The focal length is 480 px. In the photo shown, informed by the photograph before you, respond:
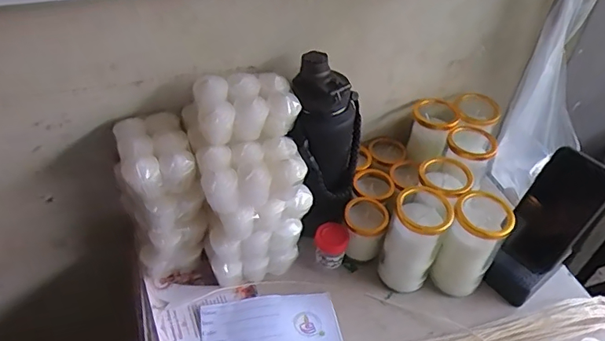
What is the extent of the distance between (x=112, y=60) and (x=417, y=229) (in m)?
0.40

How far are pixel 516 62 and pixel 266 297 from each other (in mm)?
537

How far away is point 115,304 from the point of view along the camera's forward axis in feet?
2.88

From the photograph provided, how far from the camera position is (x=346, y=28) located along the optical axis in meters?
0.62

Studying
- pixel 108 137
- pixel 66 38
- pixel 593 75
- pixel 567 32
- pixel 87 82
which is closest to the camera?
pixel 66 38

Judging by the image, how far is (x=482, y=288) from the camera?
2.212ft

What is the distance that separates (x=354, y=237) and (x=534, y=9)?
0.43 metres

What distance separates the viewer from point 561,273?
0.71 meters

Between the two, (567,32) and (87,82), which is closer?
(87,82)

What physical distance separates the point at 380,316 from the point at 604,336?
0.960 feet

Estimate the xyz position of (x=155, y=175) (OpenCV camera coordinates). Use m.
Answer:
(-0.160, 0.006, 0.527)

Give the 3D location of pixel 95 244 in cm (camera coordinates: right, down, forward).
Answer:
(-31.4, 11.3, 73.3)

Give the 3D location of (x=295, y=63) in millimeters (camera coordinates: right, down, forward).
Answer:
(-9, -141, 635)

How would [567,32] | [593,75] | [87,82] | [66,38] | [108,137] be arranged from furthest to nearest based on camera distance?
1. [593,75]
2. [567,32]
3. [108,137]
4. [87,82]
5. [66,38]

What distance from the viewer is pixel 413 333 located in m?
0.62

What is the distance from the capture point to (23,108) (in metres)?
0.54

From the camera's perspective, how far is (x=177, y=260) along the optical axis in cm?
62.5

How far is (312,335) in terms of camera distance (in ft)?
1.98

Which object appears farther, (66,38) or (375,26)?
(375,26)

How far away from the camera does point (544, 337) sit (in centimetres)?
62.2

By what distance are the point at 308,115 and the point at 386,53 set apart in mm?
176

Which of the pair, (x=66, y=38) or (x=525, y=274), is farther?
(x=525, y=274)

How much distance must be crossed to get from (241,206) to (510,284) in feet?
1.27
